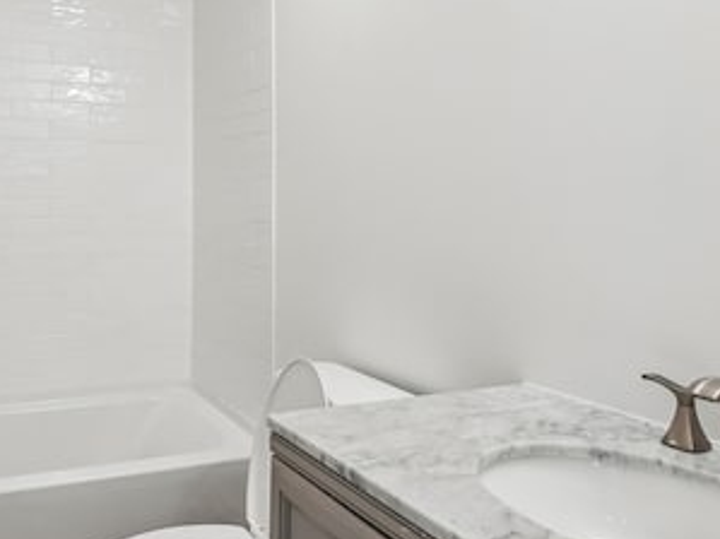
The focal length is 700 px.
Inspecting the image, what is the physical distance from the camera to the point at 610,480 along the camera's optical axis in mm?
1131

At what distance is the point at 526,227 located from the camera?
1511mm

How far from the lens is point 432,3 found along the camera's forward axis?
1727 millimetres

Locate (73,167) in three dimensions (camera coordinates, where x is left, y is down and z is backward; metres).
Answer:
(1.18, -0.42, -2.71)

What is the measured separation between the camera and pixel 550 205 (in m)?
1.46

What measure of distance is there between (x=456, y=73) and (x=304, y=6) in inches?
29.8

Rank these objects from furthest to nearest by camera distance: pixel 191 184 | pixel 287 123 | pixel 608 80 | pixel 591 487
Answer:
pixel 191 184 → pixel 287 123 → pixel 608 80 → pixel 591 487

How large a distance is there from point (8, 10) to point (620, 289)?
243 centimetres

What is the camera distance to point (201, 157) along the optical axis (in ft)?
9.50

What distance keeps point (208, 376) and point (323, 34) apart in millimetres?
1479

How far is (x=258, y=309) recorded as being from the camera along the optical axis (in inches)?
97.7

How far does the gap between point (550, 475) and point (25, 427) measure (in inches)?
85.4

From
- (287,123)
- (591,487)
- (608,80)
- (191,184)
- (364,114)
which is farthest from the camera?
(191,184)

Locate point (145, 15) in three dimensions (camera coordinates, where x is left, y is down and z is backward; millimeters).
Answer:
(918, -1084, -2840)

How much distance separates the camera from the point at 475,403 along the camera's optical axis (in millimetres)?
1333

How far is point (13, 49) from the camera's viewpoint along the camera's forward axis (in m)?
2.55

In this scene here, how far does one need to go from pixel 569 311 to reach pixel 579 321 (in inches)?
1.1

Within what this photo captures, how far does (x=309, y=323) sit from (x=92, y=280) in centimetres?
113

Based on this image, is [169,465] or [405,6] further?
[169,465]

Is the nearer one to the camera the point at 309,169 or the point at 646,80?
the point at 646,80

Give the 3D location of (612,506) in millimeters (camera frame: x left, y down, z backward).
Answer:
(-357, 346, -1106)

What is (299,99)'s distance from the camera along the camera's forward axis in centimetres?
223

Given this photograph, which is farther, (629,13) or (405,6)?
(405,6)
